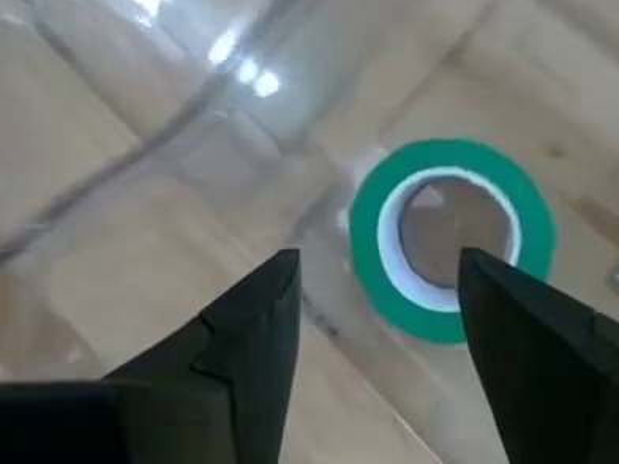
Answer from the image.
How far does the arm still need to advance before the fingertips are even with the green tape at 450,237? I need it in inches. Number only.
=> 2.7
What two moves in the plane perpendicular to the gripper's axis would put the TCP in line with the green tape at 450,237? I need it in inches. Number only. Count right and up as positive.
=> 1.2, -1.1
